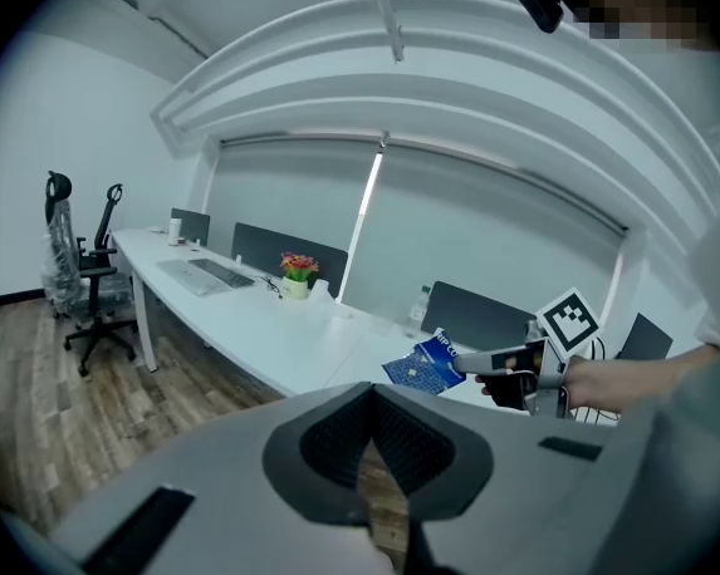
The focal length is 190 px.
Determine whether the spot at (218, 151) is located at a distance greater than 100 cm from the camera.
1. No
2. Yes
2

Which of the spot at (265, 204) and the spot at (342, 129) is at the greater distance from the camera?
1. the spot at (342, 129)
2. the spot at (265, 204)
2

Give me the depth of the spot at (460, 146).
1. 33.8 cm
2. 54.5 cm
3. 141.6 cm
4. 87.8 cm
4

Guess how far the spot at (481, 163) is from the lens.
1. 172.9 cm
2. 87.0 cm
2

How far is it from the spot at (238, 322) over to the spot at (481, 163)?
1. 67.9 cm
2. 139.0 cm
2

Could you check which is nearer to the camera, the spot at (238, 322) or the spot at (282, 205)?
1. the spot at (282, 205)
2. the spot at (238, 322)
2

